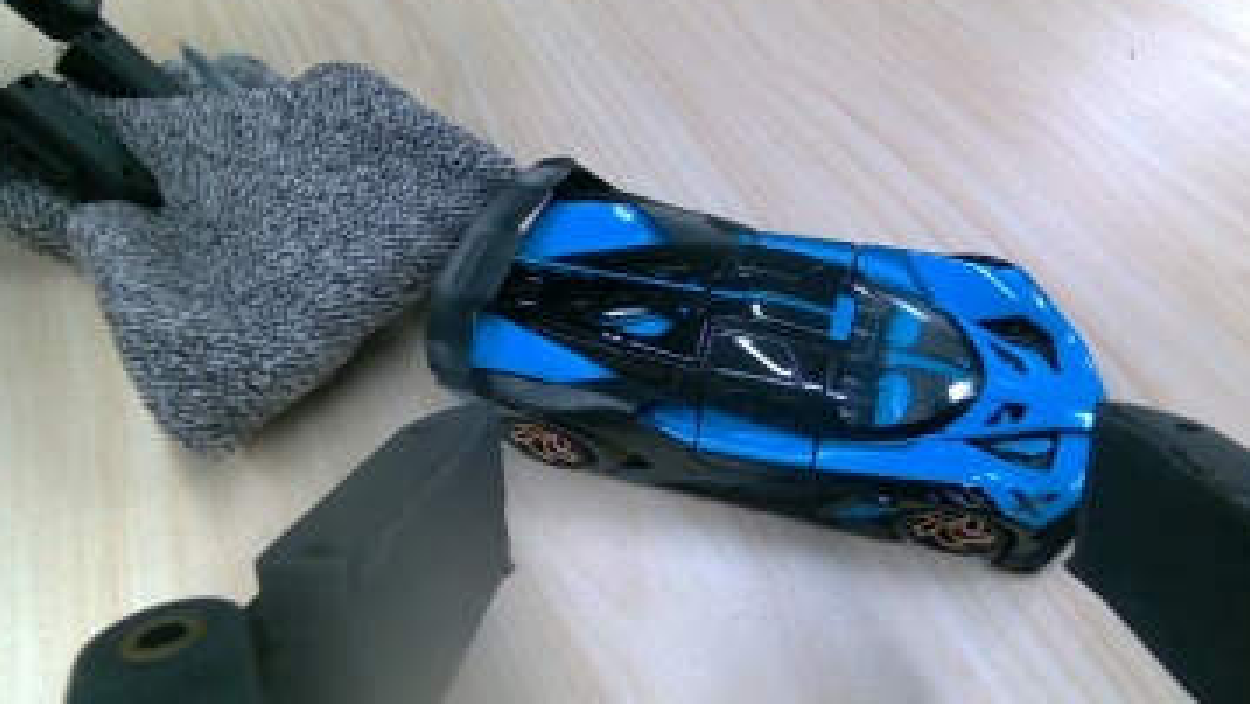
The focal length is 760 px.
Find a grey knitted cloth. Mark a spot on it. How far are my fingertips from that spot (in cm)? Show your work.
Where the fingertips would meet: at (783, 439), depth ~ 11.2 cm
Grey knitted cloth: at (246, 239), depth ~ 19.1 cm
Ahead = object depth - fingertip depth = 19.1 - 11.2 = 7.9 cm
Right of the fingertips ~ -12.9 cm
Down from the fingertips ~ -4.6 cm
Total distance = sqrt(ahead**2 + right**2 + down**2) = sqrt(7.9**2 + (-12.9)**2 + (-4.6)**2) = 15.8 cm
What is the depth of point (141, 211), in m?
0.197
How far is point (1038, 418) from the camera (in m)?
0.160
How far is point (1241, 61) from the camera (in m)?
0.252
